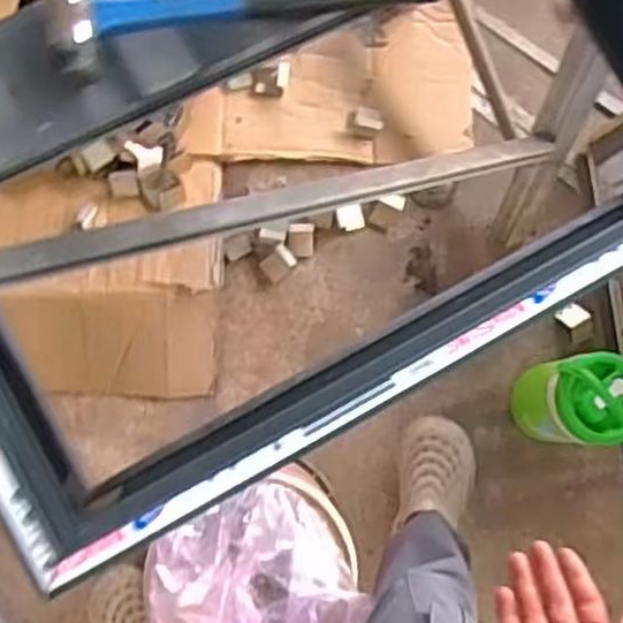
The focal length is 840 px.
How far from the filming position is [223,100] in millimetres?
1434

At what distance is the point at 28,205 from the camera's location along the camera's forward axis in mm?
1374

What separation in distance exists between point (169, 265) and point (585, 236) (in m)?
0.83

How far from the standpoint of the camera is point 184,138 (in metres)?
1.42

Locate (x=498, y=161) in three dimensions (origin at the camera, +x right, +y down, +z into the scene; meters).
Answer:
(0.243, -0.195, 1.087)

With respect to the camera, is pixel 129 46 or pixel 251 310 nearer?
pixel 129 46

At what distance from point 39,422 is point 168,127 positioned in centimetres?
89.0

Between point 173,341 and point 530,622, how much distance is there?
85.4 centimetres

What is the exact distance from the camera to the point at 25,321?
1.32m

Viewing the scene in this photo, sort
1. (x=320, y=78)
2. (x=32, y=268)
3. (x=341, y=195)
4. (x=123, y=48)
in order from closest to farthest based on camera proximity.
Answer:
(x=123, y=48) → (x=32, y=268) → (x=341, y=195) → (x=320, y=78)

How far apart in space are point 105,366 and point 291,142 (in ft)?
1.64

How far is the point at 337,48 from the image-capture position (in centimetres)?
145.1

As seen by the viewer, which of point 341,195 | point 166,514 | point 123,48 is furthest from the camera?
point 341,195

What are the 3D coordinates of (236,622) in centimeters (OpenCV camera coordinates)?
(-8.6, 35.7, 96.5)

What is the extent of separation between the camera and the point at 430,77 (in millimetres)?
1499

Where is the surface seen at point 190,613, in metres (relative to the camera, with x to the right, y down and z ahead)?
(-0.135, 0.337, 0.940)

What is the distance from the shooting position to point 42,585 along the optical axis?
20.33 inches

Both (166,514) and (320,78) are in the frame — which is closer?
(166,514)

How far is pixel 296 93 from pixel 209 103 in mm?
151

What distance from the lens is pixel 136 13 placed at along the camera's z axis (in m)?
0.61

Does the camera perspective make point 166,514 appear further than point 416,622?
No

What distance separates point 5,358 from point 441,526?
2.449 ft

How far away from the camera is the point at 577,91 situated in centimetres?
109.2
